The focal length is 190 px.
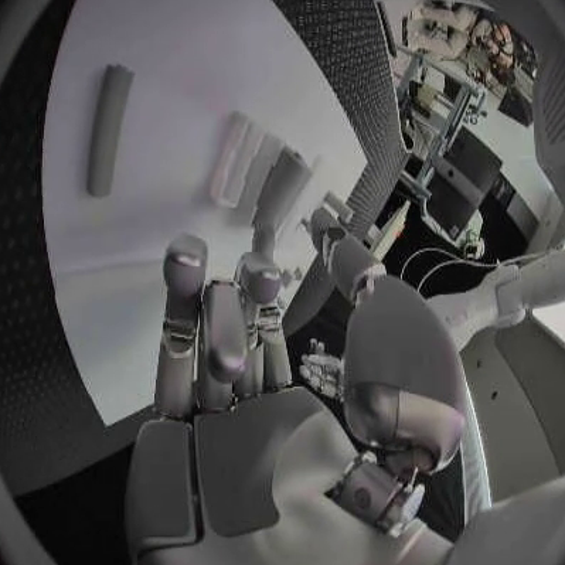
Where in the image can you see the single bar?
[109, 129]

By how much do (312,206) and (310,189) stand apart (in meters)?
0.027

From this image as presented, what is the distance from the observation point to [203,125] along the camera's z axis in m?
0.098

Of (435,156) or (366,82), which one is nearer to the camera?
(366,82)

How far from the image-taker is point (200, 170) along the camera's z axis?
0.116 metres

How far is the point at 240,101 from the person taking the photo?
0.337ft

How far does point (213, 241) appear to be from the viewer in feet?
0.534

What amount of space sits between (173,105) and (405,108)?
126.5cm

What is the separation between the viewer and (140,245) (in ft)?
0.375

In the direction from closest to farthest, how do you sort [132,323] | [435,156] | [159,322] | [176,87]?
[176,87], [132,323], [159,322], [435,156]

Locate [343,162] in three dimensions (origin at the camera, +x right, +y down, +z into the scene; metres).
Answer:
(0.084, -0.135, 0.236)

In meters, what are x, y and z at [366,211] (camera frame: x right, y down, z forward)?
(0.224, -0.153, 0.468)

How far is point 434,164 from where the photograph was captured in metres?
0.813

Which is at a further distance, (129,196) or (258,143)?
(258,143)

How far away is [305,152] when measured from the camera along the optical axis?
6.87 inches

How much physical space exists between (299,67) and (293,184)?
79 millimetres

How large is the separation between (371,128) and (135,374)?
431mm

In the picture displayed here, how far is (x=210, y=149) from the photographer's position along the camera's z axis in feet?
0.366
